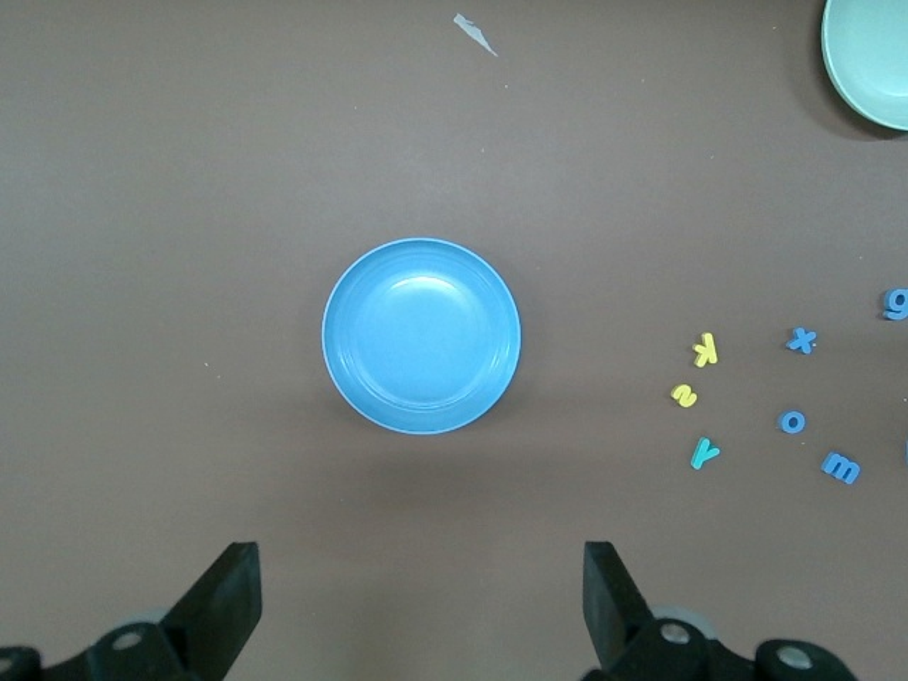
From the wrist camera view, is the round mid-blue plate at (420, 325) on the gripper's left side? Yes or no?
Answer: Yes
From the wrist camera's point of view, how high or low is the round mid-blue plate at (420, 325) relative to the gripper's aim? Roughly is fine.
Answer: 5 cm up
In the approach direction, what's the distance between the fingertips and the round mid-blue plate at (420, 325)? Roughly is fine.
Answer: 41 cm
